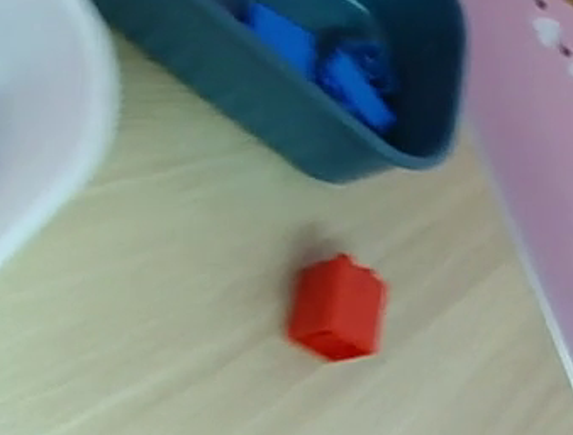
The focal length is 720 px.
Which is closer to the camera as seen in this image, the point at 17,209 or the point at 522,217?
the point at 17,209

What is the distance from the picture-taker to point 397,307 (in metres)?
0.398

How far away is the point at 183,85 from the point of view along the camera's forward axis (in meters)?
0.342

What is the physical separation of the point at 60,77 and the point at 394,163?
6.41 inches

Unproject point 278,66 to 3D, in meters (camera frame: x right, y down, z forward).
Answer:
(-0.004, -0.062, 0.294)

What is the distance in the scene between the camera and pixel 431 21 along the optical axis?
42.4 centimetres

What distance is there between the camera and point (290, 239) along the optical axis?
0.362 meters

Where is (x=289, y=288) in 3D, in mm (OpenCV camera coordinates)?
(1, 35, 351)

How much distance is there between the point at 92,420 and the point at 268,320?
105mm

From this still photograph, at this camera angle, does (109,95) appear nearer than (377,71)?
Yes

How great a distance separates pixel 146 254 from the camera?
304 millimetres

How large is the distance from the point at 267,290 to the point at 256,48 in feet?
0.382

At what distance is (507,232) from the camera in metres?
0.497

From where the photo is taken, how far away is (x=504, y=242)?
0.489m

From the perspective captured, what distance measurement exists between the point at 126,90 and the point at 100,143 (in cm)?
9.6

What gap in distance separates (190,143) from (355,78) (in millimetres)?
100

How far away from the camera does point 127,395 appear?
0.278 metres

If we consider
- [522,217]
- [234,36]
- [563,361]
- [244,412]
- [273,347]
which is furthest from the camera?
[522,217]

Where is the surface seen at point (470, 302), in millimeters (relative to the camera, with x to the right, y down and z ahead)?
(116, 55, 444)

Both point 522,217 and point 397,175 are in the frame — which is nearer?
point 397,175

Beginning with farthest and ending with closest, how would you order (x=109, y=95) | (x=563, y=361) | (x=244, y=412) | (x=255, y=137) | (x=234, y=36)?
(x=563, y=361) → (x=255, y=137) → (x=244, y=412) → (x=234, y=36) → (x=109, y=95)

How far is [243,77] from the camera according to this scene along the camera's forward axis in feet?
1.025

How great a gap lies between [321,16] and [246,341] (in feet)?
0.670
